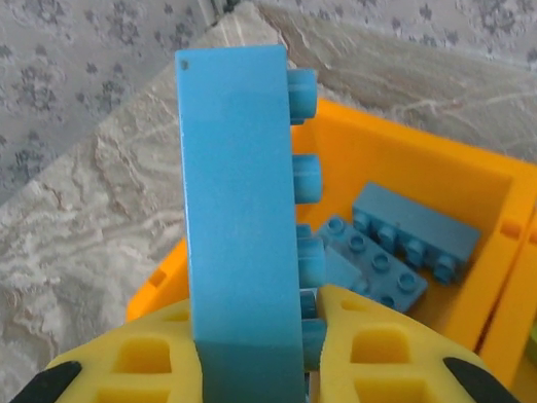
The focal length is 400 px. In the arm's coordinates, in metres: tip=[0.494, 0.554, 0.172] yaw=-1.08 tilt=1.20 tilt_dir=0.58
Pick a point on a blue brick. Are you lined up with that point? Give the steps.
Blue brick: at (238, 246)
Going straight down, the gripper lands at: (259, 315)
Offset right in the picture ≈ 0.005 m, after correcting for the viewing angle (in raw pixels, the point is left of the landing spot)
Offset up in the picture ≈ -0.001 m
Picture right, in the arm's axes = (cos(yaw), sin(yaw)) = (cos(-1.08), sin(-1.08)) = (0.471, -0.882)
Picture up, in the arm's axes = (-sin(yaw), cos(yaw)) = (0.882, 0.471)
Move = offset right × picture right + offset up × picture up = 0.005 × (0.471, -0.882) + (-0.001) × (0.882, 0.471) = (0.001, -0.005) m
Goal = tip + move = (0.494, 0.554) + (0.001, -0.005) = (0.495, 0.549) m
Length of the move = √(0.001² + (-0.005)²) = 0.005 m
Lined up (within 0.02 m)? 0.005 < 0.02, so yes
